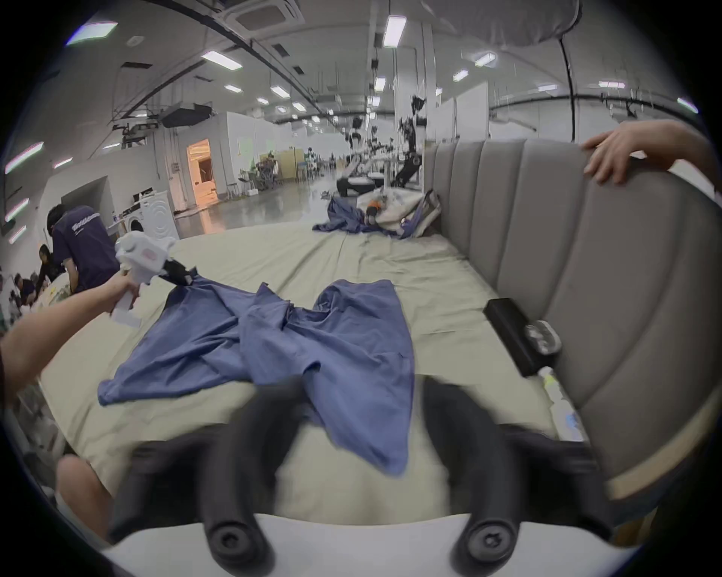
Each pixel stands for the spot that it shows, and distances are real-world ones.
Euclidean distance the spot at [353, 329] to the spot at [204, 403]: 11 inches
distance the spot at [442, 135] to the spot at [397, 270]: 141 inches
closer to viewer the spot at [397, 270] vs the spot at [204, 403]: the spot at [204, 403]
the spot at [416, 279] observed depth: 19 inches
line length the spot at [416, 279] to the spot at [294, 119]: 316 inches
farther from viewpoint the spot at [442, 135] vs the spot at [294, 119]: the spot at [294, 119]
the spot at [353, 329] z distance from camera: 14 inches
